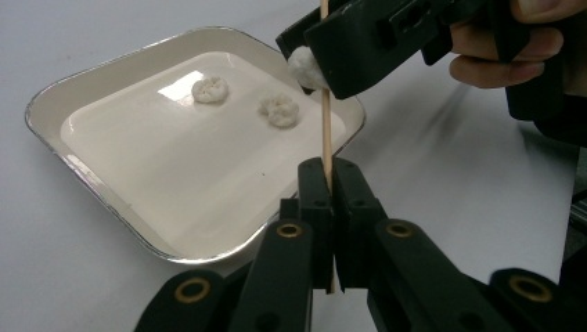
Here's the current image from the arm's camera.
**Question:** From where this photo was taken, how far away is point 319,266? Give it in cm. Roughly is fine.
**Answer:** About 8 cm.

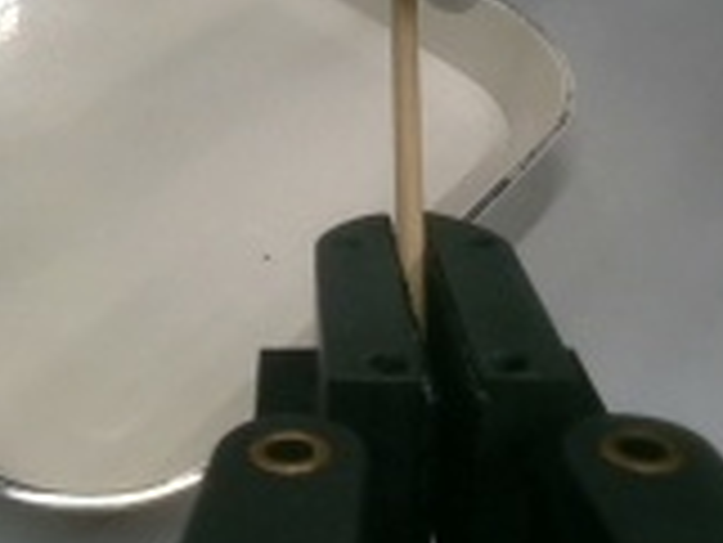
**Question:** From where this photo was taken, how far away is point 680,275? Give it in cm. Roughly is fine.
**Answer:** About 20 cm.

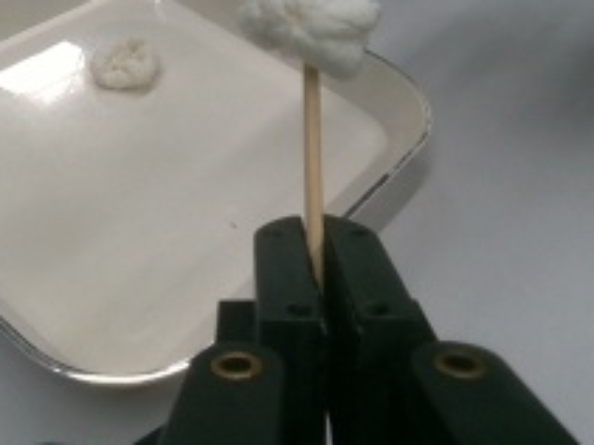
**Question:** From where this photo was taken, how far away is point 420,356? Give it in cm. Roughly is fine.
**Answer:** About 7 cm.

